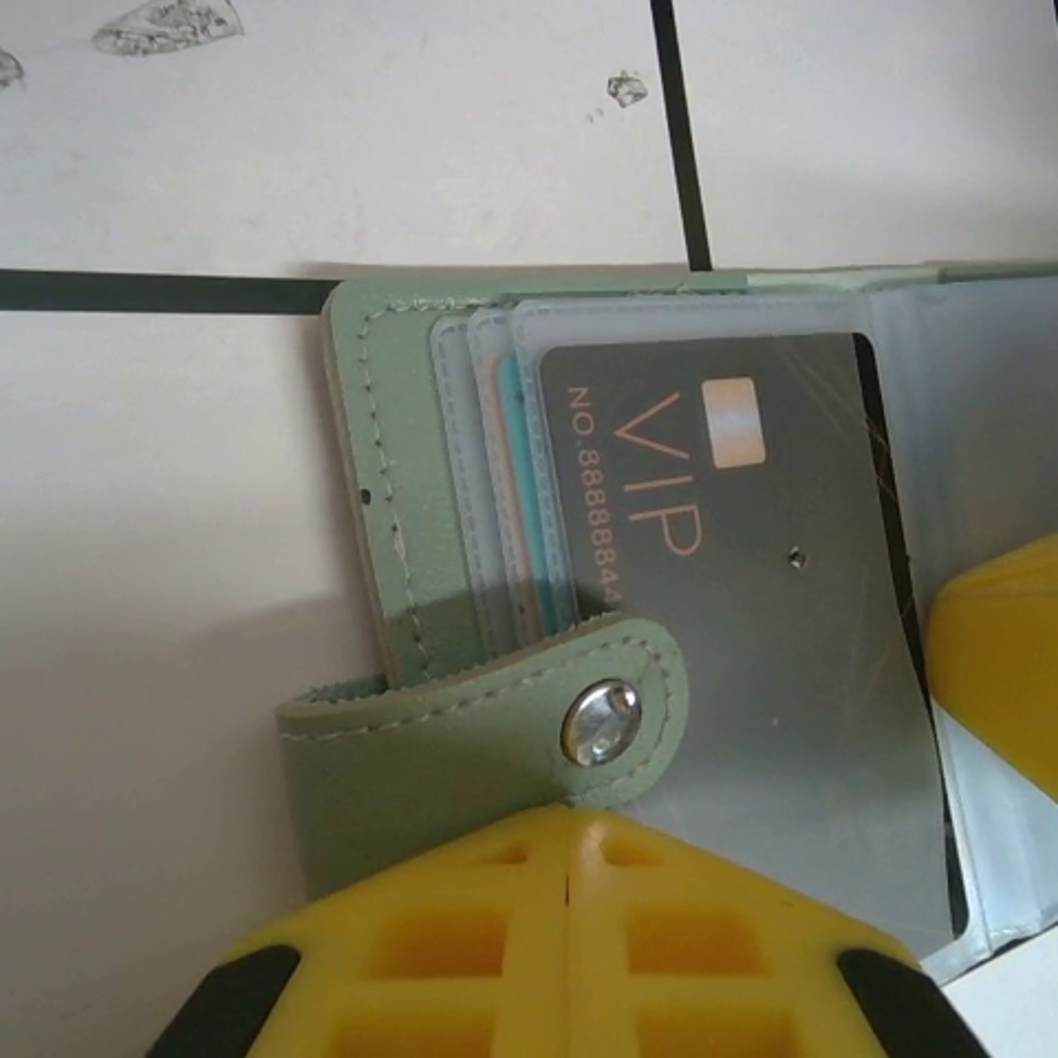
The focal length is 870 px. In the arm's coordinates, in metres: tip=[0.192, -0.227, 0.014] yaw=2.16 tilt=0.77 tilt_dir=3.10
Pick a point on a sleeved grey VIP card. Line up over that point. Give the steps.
Sleeved grey VIP card: pixel (759, 640)
Spot straight below the gripper: (535, 838)
Error right in the image ≈ 0.026 m
Error up in the image ≈ 0.022 m
Image right, in the arm's axes = (cos(yaw), sin(yaw)) = (cos(2.16), sin(2.16)) = (-0.556, 0.831)
Image up, in the arm's axes = (-sin(yaw), cos(yaw)) = (-0.831, -0.556)
Move = error right × image right + error up × image up = 0.026 × (-0.556, 0.831) + 0.022 × (-0.831, -0.556) = (-0.033, 0.009) m
New position = tip + move = (0.192, -0.227) + (-0.033, 0.009) = (0.159, -0.218) m
Distance to move = √((-0.033)² + 0.009²) = 0.034 m
Lined up before moving (within 0.02 m)? 0.034 ≥ 0.02, so no
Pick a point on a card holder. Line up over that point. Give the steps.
Card holder: pixel (384, 552)
Spot straight below the gripper: (535, 838)
Error right in the image ≈ -0.020 m
Error up in the image ≈ 0.031 m
Image right, in the arm's axes = (cos(yaw), sin(yaw)) = (cos(2.16), sin(2.16)) = (-0.556, 0.831)
Image up, in the arm's axes = (-sin(yaw), cos(yaw)) = (-0.831, -0.556)
Move = error right × image right + error up × image up = -0.020 × (-0.556, 0.831) + 0.031 × (-0.831, -0.556) = (-0.015, -0.034) m
New position = tip + move = (0.192, -0.227) + (-0.015, -0.034) = (0.177, -0.261) m
Distance to move = √((-0.015)² + (-0.034)²) = 0.037 m
Lined up before moving (within 0.02 m)? 0.037 ≥ 0.02, so no
